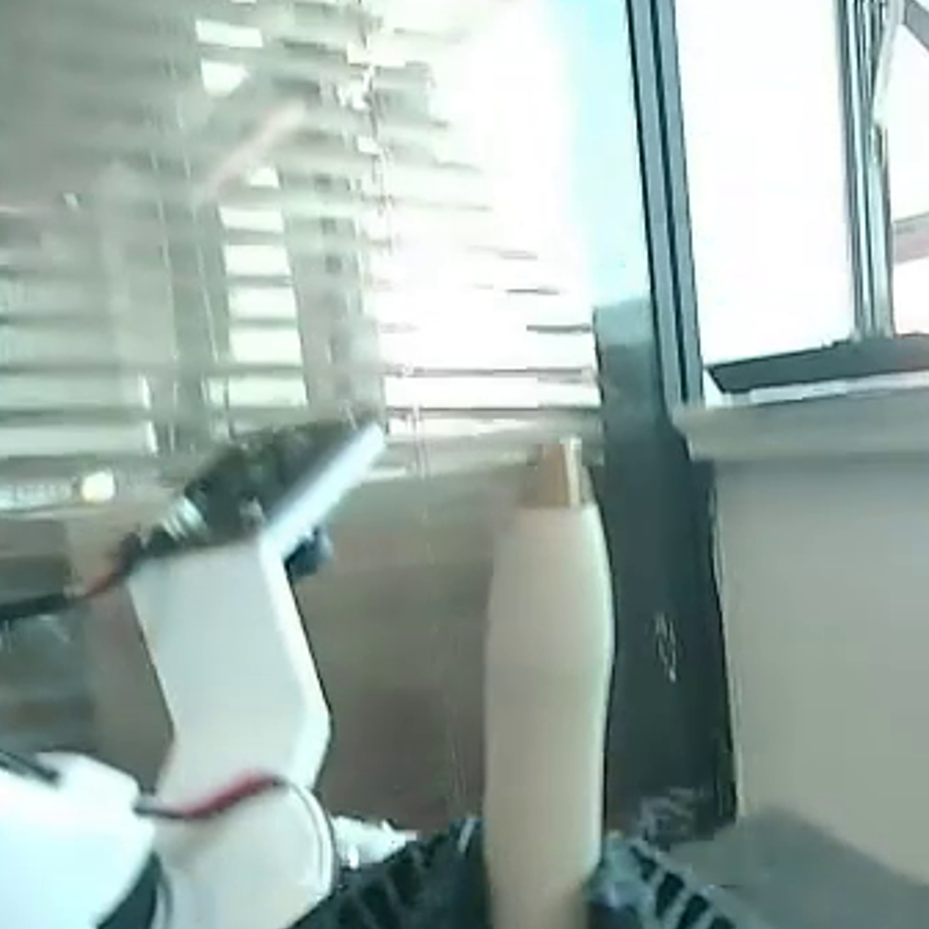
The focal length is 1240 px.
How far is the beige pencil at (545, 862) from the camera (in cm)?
12.4
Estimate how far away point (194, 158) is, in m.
0.70
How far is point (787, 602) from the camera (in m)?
0.81
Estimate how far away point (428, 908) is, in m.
0.11
